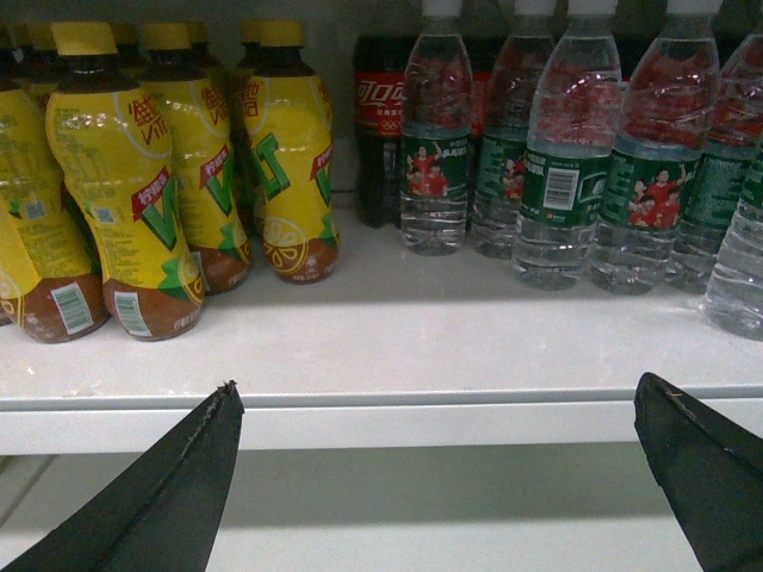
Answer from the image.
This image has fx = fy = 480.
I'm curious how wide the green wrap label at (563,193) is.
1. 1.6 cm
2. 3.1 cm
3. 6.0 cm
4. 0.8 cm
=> 3
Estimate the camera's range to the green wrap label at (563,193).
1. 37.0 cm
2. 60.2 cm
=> 1
